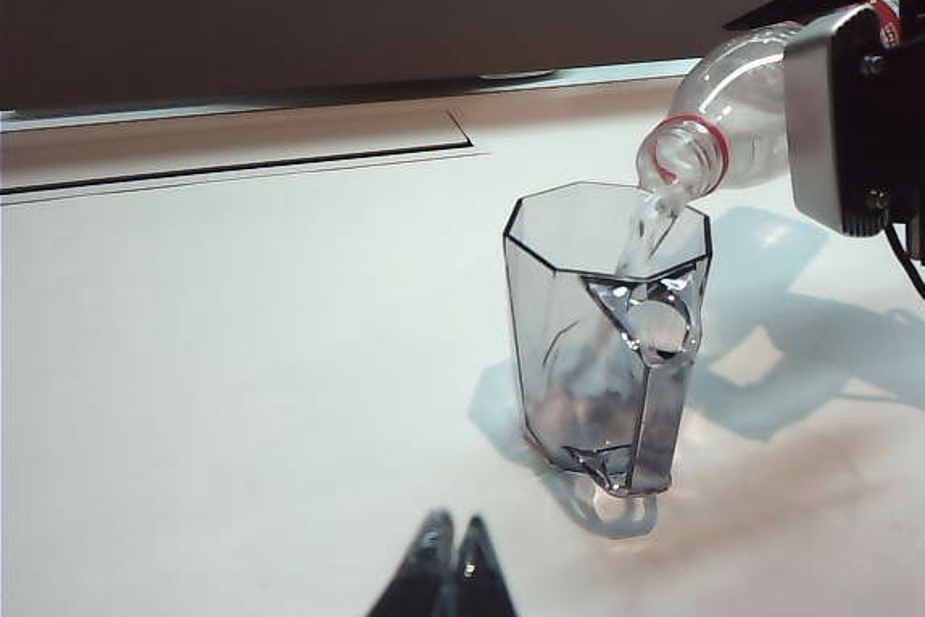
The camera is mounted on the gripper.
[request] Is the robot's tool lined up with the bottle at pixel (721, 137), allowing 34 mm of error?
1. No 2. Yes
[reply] 1
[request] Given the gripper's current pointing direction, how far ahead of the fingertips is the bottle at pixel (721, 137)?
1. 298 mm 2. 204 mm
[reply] 2
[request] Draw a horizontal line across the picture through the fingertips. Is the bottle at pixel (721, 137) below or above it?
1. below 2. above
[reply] 2
